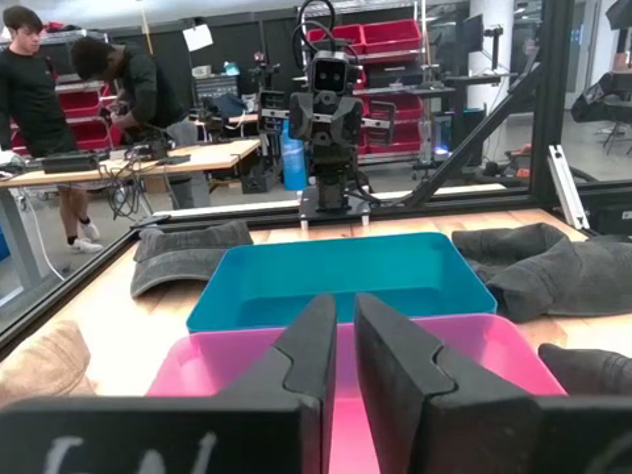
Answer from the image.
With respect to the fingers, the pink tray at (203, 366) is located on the left.
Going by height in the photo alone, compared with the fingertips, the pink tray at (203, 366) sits lower.
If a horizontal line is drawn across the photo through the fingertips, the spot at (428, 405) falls below it.
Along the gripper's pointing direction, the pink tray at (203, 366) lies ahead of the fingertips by 19 centimetres.
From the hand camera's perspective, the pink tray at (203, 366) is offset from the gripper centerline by 16 centimetres down.
